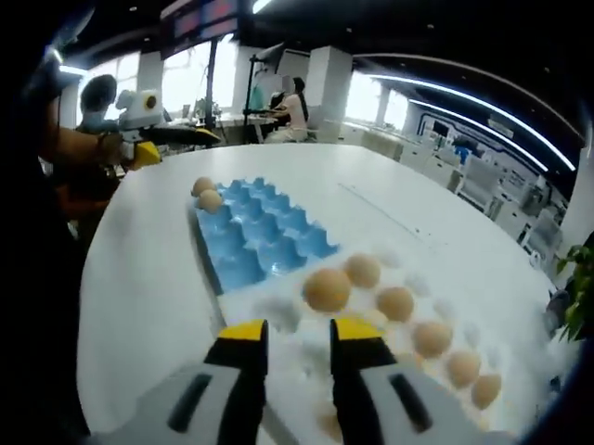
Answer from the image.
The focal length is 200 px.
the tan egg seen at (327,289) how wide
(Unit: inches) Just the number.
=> 1.6
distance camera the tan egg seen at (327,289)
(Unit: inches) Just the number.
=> 6.1
